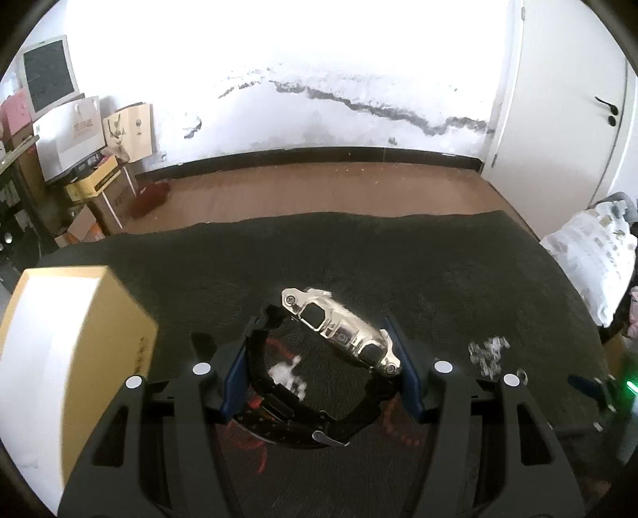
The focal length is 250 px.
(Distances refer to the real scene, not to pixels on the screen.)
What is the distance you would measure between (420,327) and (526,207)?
4.923ft

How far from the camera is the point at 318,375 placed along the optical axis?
210 millimetres

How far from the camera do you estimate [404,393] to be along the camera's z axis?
7.6 cm

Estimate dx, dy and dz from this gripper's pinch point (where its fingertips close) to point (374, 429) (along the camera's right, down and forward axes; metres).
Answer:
(0.048, 0.116, 0.043)

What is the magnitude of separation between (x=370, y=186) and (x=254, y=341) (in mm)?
1284

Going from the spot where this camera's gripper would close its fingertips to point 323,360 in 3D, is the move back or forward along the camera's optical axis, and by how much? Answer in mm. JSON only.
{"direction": "forward", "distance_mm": 90}

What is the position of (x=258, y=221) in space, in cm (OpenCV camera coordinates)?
(-9.4, -5.6, 36.3)

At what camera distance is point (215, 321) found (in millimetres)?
244

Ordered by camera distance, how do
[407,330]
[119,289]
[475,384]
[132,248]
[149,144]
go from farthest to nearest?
[149,144] > [132,248] > [407,330] > [119,289] > [475,384]

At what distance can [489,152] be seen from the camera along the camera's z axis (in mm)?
1323

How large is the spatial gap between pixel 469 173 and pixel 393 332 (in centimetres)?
187.9

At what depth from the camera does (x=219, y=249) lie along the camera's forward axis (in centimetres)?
31.9

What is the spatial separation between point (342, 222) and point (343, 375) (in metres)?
0.220

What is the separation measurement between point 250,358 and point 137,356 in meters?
0.193

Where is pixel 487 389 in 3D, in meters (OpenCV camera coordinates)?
(0.059, 0.046, 0.062)

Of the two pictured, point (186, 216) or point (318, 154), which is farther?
point (318, 154)

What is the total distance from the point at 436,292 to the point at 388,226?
0.420 feet

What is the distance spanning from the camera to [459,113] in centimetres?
121.4

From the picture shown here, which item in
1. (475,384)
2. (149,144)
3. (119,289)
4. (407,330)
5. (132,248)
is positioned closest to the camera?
(475,384)

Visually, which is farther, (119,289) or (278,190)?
(278,190)

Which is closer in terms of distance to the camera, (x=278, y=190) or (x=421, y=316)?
(x=421, y=316)

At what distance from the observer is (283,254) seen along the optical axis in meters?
0.314

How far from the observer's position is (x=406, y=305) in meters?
0.263

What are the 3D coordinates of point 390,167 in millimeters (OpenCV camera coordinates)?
(443, -579, 1438)

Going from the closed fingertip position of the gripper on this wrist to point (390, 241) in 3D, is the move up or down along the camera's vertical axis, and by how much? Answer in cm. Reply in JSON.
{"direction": "up", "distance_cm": 5.8}

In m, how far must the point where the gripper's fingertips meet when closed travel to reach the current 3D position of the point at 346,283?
0.156

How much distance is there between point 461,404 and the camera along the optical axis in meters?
0.053
